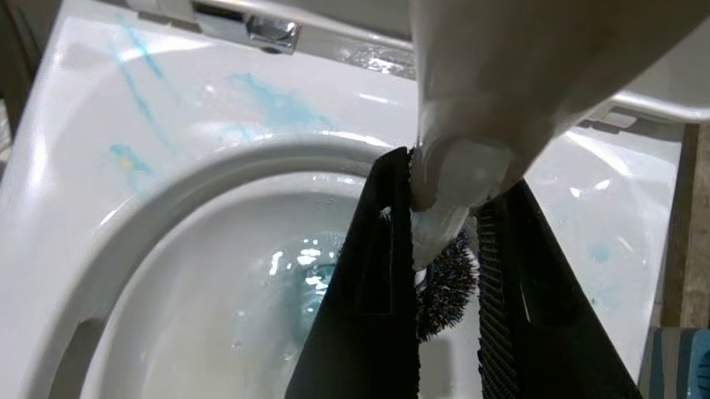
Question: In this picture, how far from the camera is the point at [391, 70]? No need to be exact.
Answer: roughly 31 centimetres

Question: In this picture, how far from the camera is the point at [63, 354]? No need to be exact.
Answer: roughly 30 centimetres

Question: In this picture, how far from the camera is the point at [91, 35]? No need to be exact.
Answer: roughly 31 centimetres

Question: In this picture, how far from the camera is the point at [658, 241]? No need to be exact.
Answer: roughly 30 centimetres

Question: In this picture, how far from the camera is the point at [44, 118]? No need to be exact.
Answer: roughly 30 centimetres

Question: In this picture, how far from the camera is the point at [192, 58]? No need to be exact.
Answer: roughly 31 centimetres

